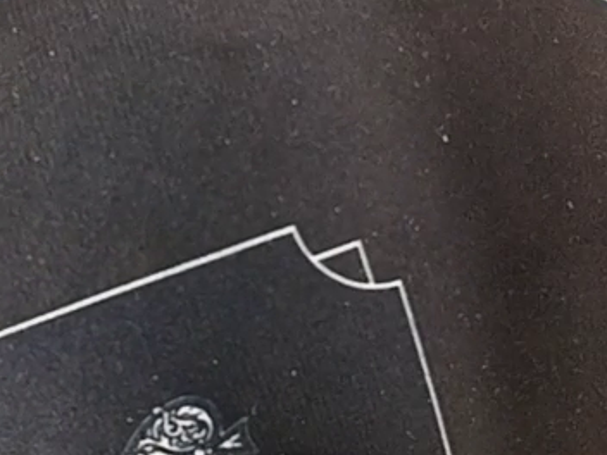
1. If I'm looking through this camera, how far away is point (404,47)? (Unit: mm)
95
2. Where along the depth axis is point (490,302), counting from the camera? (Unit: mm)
98
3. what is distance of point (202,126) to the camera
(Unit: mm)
89
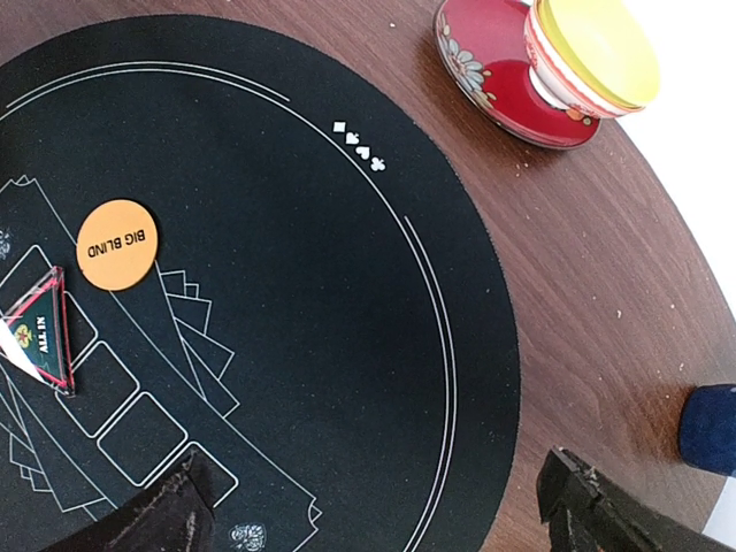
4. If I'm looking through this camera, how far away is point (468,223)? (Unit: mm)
234
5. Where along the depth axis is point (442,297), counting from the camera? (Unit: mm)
221
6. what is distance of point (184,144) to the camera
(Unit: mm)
195
